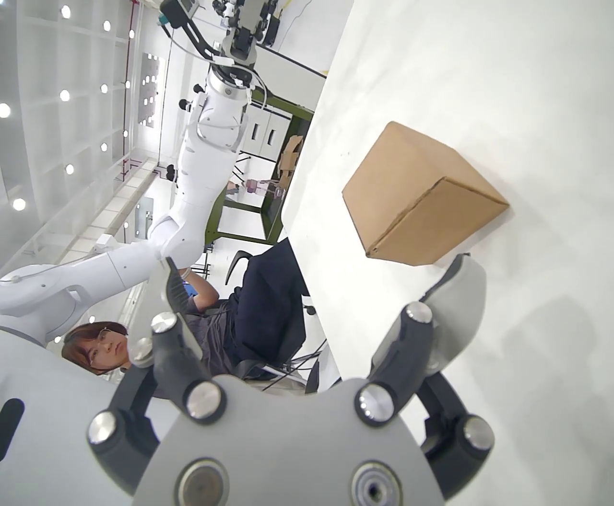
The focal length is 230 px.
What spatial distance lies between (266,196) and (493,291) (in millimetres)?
1429

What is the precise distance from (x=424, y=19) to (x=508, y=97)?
0.18 m

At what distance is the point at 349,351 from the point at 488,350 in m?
0.19

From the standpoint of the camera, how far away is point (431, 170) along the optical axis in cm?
14.3

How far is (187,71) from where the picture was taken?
5.57 metres

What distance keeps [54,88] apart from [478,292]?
6.61 meters

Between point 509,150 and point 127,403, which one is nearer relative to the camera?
point 127,403

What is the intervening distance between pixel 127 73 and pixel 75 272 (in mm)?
7762

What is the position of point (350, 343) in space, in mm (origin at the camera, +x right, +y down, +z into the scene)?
(74, 144, 319)

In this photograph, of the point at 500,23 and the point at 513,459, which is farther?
the point at 500,23

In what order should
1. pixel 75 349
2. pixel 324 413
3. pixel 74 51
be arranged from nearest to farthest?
pixel 324 413 < pixel 75 349 < pixel 74 51

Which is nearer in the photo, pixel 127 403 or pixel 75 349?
pixel 127 403

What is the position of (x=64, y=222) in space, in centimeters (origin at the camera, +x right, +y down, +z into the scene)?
(-489.3, -40.5, 456.1)

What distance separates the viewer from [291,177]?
107.4 cm

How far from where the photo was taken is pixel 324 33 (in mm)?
2098

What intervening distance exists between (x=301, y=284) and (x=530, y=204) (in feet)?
1.97

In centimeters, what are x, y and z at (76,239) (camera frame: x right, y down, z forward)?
(-484.5, -5.4, 479.3)

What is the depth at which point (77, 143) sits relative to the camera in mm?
4635

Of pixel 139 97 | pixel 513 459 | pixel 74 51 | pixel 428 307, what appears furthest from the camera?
pixel 139 97

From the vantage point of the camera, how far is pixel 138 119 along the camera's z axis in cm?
587.9

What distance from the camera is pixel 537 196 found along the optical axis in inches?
5.70

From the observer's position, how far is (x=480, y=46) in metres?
0.19

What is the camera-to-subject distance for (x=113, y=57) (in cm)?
505.8
